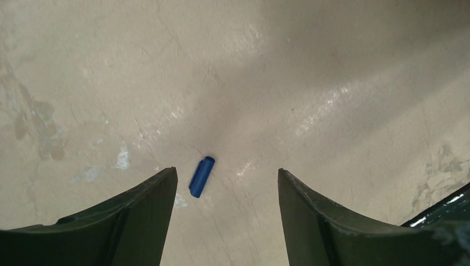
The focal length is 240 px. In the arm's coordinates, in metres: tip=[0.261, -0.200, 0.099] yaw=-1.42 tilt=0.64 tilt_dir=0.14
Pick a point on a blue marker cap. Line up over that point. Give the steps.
Blue marker cap: at (206, 163)
Spot straight below the gripper: (228, 142)
Error right in the image ≈ -0.021 m
Error up in the image ≈ -0.020 m
Image right, in the arm's axes = (cos(yaw), sin(yaw)) = (cos(-1.42), sin(-1.42)) = (0.150, -0.989)
Image up, in the arm's axes = (-sin(yaw), cos(yaw)) = (0.989, 0.150)
Move = error right · image right + error up · image up = -0.021 · (0.150, -0.989) + (-0.020) · (0.989, 0.150) = (-0.023, 0.018) m
Target = tip + move = (0.261, -0.200) + (-0.023, 0.018) = (0.238, -0.182) m
Distance to move = √((-0.023)² + 0.018²) = 0.029 m
Already lined up (within 0.02 m)? 0.029 ≥ 0.02, so no
